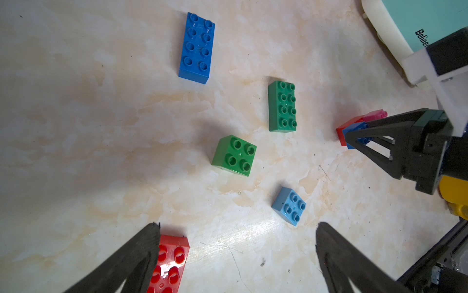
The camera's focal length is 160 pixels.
Measured point to point, the light blue square brick at pixel (289, 206) and the blue oblong brick at pixel (196, 47) are 20.4 centimetres apart.
The true width of the blue oblong brick at pixel (196, 47) is 3.2 centimetres.
The span of the blue oblong brick at pixel (196, 47) along its longest direction is 6.7 centimetres.
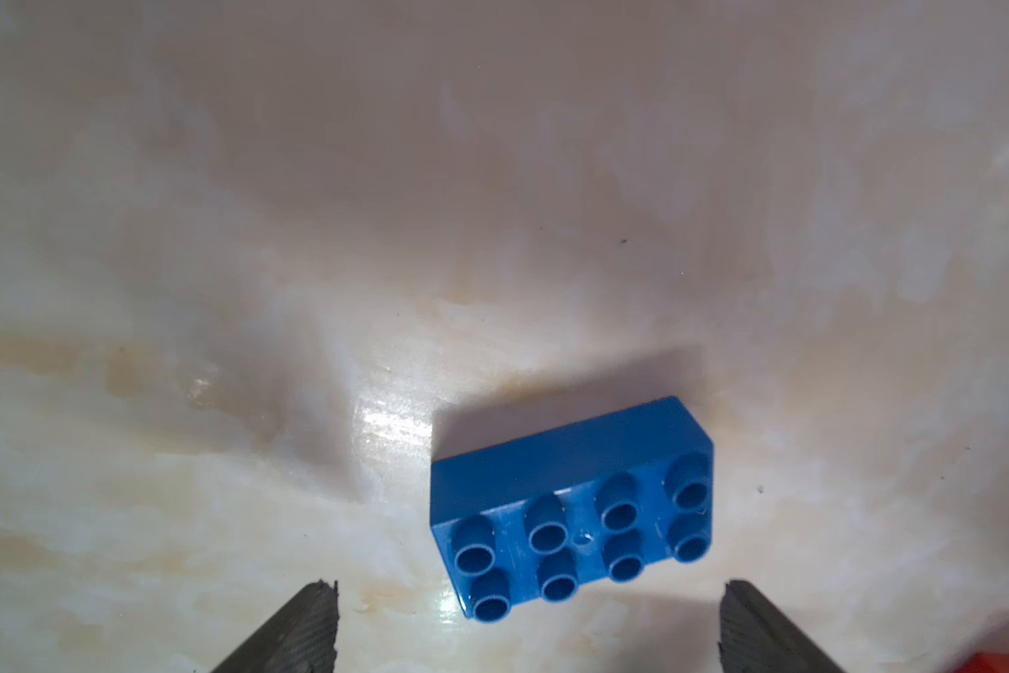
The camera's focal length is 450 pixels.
The span of the dark blue oblong brick at pixel (571, 508) along its longest direction is 6.2 centimetres.
